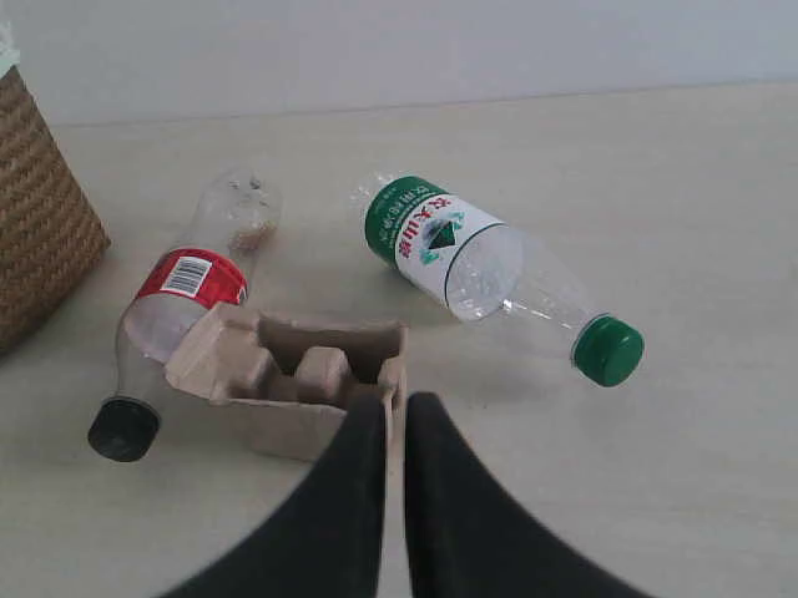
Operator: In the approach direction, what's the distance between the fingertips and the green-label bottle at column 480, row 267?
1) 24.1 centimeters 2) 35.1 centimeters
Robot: 1)
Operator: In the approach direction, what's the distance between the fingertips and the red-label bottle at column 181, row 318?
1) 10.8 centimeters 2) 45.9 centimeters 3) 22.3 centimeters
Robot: 3)
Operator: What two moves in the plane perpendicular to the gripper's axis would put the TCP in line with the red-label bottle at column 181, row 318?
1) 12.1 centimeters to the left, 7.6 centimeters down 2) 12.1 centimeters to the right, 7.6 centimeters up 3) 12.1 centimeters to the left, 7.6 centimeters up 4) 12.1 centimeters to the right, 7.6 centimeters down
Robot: 1)
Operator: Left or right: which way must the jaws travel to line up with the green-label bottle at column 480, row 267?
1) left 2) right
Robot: 2)
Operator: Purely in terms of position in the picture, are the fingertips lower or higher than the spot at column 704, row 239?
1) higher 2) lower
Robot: 2)
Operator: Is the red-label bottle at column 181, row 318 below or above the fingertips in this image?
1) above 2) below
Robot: 1)
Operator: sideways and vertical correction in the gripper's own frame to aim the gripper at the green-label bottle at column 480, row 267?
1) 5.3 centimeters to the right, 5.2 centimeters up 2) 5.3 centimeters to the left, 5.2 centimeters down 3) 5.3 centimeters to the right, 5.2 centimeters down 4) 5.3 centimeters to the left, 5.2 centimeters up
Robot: 3)
